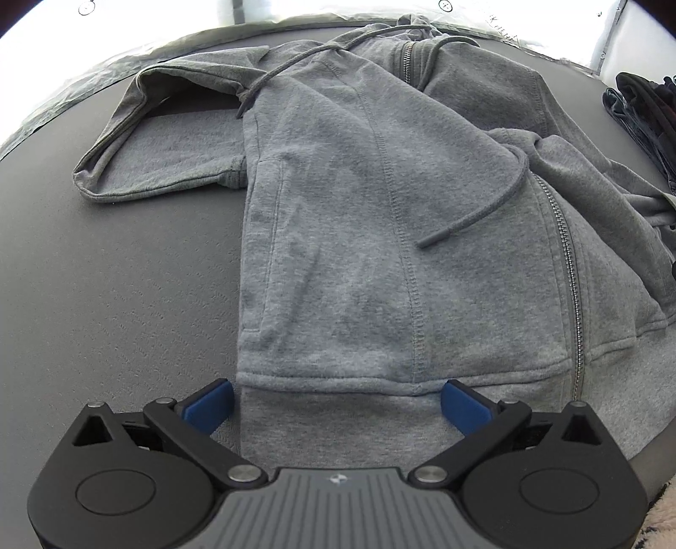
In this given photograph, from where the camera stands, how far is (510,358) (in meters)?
0.14

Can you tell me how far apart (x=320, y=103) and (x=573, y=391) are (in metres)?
0.25

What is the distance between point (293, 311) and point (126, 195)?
173 millimetres

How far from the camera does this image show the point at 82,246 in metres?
0.18

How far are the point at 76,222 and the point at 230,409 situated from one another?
8.37 inches

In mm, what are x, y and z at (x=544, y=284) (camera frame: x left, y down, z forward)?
(-113, -13, 146)

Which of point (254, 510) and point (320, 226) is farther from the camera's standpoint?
point (320, 226)

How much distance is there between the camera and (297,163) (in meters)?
0.17

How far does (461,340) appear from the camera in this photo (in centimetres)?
14.5

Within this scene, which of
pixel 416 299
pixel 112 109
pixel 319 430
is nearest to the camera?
pixel 319 430

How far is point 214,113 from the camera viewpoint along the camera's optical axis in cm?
23.1

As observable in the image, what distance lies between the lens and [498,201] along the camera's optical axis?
0.15m

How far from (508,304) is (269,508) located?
0.15m

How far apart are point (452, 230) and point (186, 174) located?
0.597 ft

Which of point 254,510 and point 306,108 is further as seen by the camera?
point 306,108

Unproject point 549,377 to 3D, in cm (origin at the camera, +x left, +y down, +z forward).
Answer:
(-10.9, 3.6, 13.3)

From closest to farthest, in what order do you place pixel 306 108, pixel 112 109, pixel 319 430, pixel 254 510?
pixel 254 510, pixel 319 430, pixel 306 108, pixel 112 109

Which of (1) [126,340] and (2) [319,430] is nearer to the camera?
(2) [319,430]

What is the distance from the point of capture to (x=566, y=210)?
147 mm

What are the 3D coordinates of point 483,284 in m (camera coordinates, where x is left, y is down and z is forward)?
(-0.077, -0.012, 0.153)

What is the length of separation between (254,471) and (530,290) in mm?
156

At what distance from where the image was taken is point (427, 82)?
21.2 cm

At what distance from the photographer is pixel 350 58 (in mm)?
221
